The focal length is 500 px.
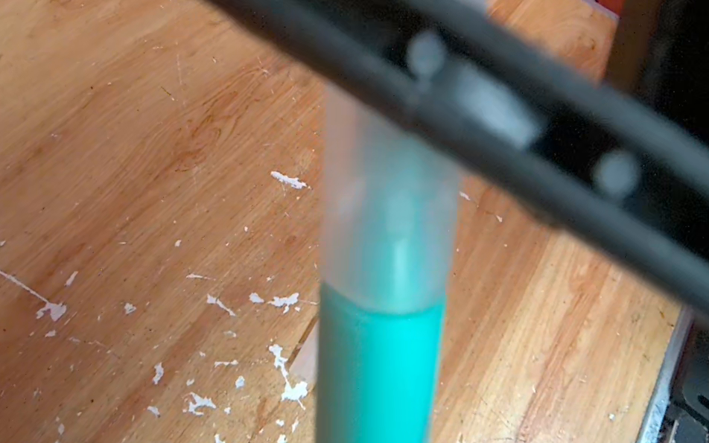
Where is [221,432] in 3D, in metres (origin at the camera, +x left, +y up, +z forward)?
(0.079, -0.117, 0.304)

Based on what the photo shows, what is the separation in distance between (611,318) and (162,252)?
0.327 metres

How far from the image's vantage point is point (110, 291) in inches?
12.98

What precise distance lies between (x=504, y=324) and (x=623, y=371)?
0.290 feet

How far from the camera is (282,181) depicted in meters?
0.385

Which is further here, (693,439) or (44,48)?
(44,48)

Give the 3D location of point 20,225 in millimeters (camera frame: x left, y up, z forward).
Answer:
(226, -2, 339)

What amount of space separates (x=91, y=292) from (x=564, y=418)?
320 mm

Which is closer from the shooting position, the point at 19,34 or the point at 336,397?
the point at 336,397

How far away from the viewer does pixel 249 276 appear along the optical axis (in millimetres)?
348

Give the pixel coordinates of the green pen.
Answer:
(377, 389)

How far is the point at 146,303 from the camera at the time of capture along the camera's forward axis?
33.0 centimetres

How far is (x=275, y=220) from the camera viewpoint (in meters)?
0.370

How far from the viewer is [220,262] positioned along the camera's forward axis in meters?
0.349

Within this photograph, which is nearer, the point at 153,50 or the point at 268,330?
the point at 268,330

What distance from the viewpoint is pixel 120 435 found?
0.970 ft

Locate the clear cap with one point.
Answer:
(404, 141)

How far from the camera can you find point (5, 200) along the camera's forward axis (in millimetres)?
344

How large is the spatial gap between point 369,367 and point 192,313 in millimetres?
297
